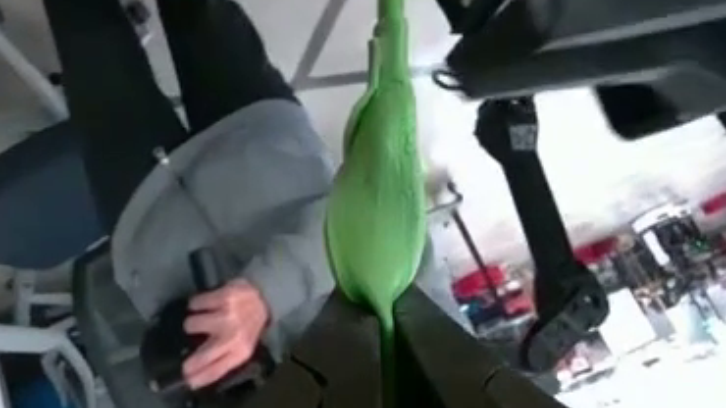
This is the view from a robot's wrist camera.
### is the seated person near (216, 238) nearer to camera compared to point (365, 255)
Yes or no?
no

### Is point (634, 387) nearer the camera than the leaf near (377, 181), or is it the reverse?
leaf near (377, 181)

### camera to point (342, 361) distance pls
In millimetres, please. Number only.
74

